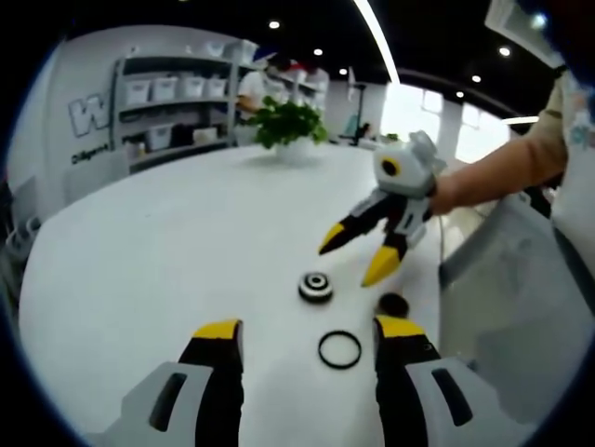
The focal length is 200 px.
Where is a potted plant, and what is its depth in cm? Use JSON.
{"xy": [290, 126], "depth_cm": 72.3}
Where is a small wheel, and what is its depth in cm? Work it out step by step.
Pixel: (314, 288)
Endpoints: (298, 287), (331, 287)
Size in the image = 331 − 298 = 33 px
Real size ≈ 3.9 cm
Distance = focal length × real size ÷ size in the image = 200 × 3.9 ÷ 33 = 23.6 cm
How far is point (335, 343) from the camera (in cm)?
18.1
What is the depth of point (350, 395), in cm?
13.0
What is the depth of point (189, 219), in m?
0.370
